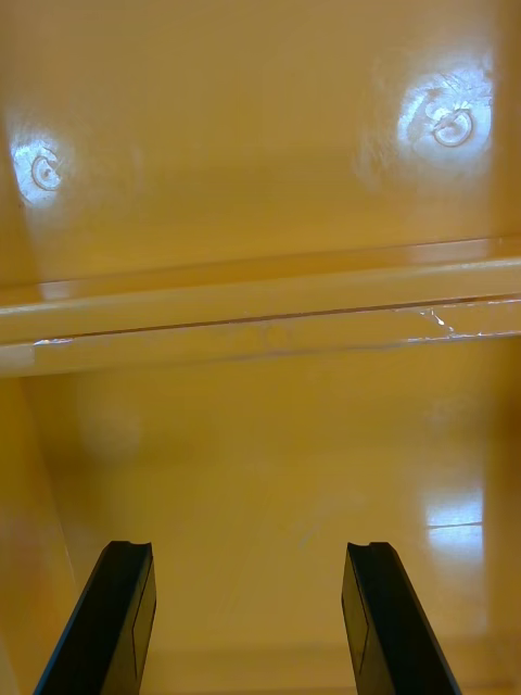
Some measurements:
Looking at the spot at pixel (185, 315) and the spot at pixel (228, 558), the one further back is the spot at pixel (228, 558).
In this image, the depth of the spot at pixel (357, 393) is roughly 251 millimeters.
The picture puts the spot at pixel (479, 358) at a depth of 245 millimeters.
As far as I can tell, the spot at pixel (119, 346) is 180 millimeters from the camera.
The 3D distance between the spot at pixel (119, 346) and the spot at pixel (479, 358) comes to 197 millimeters.
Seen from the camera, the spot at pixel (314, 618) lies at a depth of 293 millimeters.
